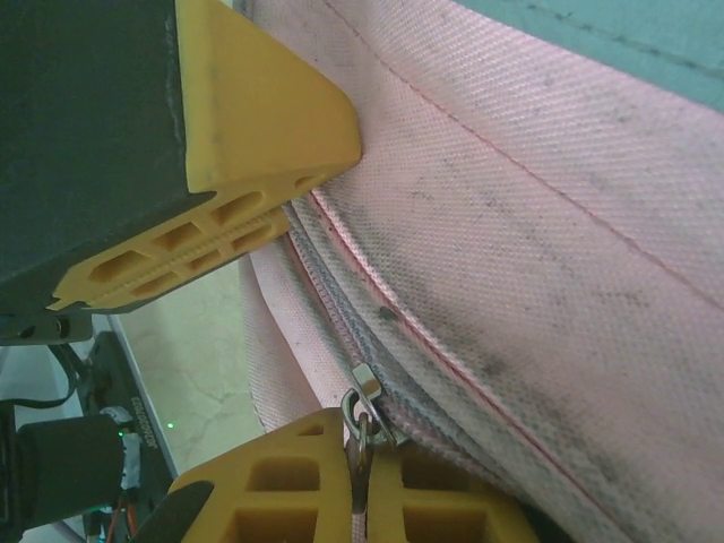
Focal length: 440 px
The spot at pixel (144,503) lies at roughly 0.30 m from the camera.
The spot at pixel (63,128) lies at roughly 0.06 m from the camera.
The spot at pixel (216,455) lies at roughly 0.26 m from the camera.
The spot at pixel (76,491) lies at roughly 0.28 m from the camera.
The spot at pixel (115,459) lies at roughly 0.30 m from the camera.
The spot at pixel (326,455) lies at roughly 0.07 m from the camera.
A string stretched from the spot at pixel (144,503) to the spot at pixel (76,491) would measure 0.04 m.
